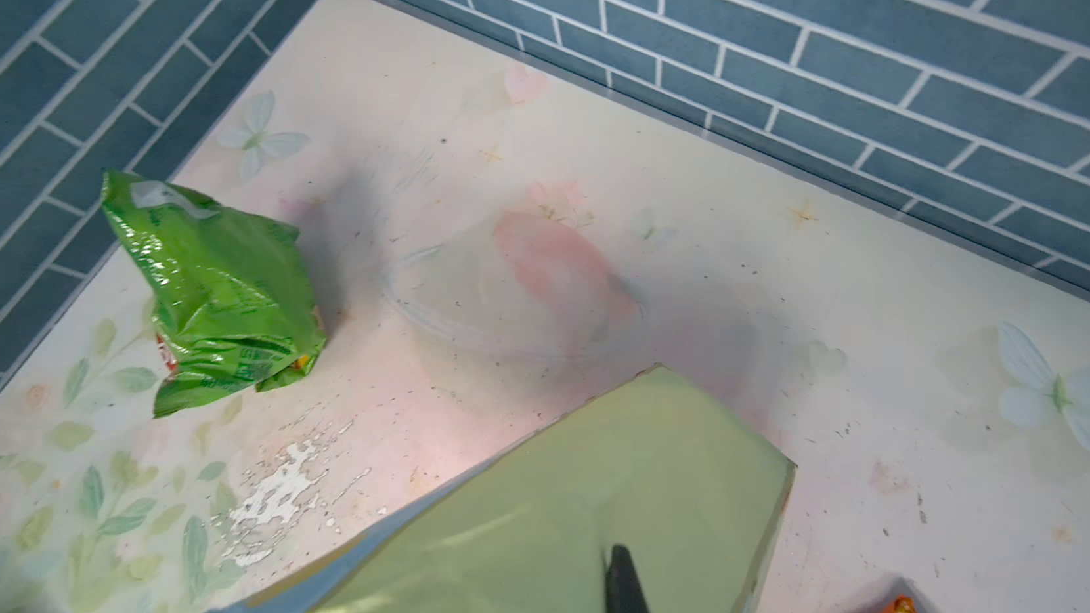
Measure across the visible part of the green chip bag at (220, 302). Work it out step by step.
Real size ~ 15.8 cm
Endpoints: (193, 191), (242, 388)
Size in the image = sqrt((242 - 193)**2 + (388 - 191)**2) = 203 px
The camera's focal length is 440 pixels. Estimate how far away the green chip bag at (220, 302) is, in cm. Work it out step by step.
Depth = focal length * real size / size in the image = 440 * 15.8 / 203 = 34.2 cm
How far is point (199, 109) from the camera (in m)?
0.561
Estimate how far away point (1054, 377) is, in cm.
38.3
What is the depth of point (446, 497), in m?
0.096
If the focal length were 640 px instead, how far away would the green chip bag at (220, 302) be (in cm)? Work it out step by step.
Depth = focal length * real size / size in the image = 640 * 15.8 / 203 = 49.8 cm
